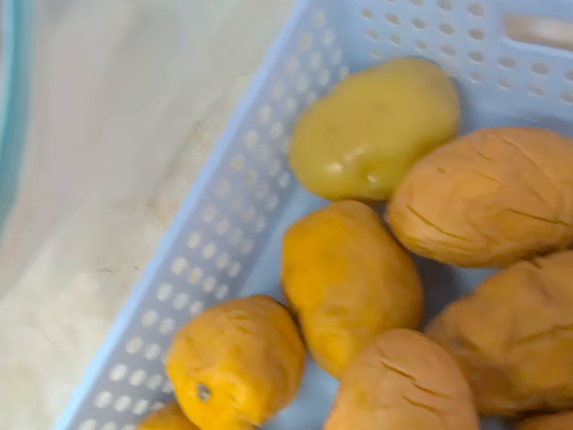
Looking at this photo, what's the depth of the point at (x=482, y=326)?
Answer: Approximately 20.9 cm
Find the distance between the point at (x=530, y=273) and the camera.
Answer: Approximately 21.5 cm
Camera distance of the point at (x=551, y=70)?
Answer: Approximately 25.3 cm
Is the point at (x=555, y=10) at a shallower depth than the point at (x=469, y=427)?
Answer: No
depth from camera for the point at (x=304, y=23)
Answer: Approximately 26.3 cm
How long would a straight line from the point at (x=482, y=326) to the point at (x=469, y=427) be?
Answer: Approximately 4.2 cm
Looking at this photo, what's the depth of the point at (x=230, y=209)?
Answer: Approximately 26.4 cm
